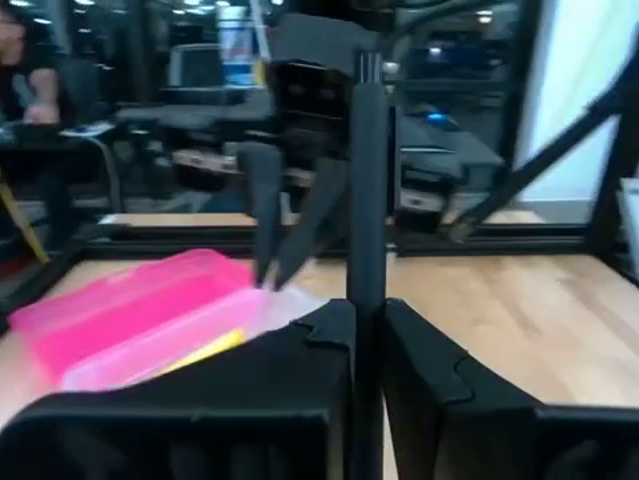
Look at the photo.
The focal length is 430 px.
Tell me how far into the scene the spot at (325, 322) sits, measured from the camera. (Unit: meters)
0.08
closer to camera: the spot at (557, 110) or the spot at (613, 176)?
spot at (613, 176)
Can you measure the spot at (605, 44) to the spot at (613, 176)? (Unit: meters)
2.84
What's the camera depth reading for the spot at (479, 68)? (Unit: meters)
3.12
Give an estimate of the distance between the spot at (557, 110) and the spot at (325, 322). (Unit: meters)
3.38
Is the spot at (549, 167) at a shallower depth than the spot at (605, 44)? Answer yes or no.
Yes
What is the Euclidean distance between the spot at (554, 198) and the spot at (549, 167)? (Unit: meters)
2.86
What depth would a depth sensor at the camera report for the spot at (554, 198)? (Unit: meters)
3.05
